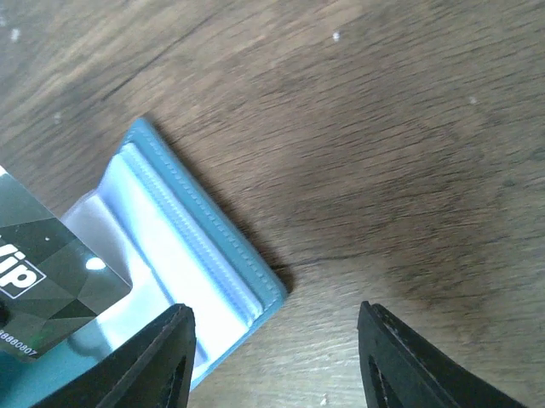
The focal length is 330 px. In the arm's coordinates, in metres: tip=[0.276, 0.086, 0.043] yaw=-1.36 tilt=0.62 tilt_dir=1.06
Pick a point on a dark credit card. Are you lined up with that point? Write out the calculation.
Dark credit card: at (57, 286)
Going straight down, the gripper lands at: (315, 295)
Gap right in the picture ≈ -0.093 m
Gap up in the picture ≈ -0.001 m
Picture right, in the arm's axes = (cos(yaw), sin(yaw)) = (cos(-1.36), sin(-1.36)) = (0.209, -0.978)
Picture up, in the arm's axes = (-sin(yaw), cos(yaw)) = (0.978, 0.209)
Move = gap right × picture right + gap up × picture up = -0.093 × (0.209, -0.978) + (-0.001) × (0.978, 0.209) = (-0.020, 0.091) m
New position = tip + move = (0.276, 0.086) + (-0.020, 0.091) = (0.256, 0.177) m
Distance to move = √((-0.020)² + 0.091²) = 0.093 m
Lined up (within 0.02 m)? 0.093 ≥ 0.02, so no
